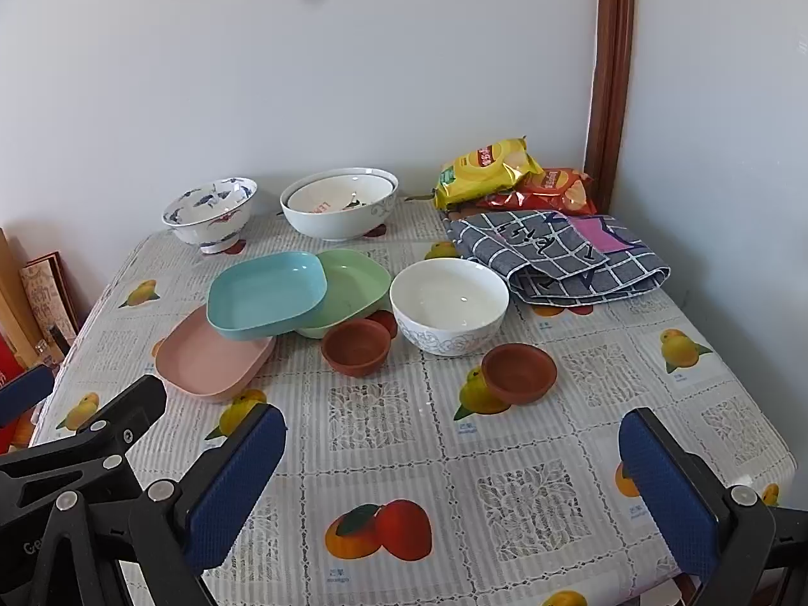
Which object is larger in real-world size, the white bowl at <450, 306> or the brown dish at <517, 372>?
The white bowl
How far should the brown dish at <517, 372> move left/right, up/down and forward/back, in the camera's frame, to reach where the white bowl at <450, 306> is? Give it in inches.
Left by 2.6 inches, then up by 2.5 inches, then forward by 2.8 inches
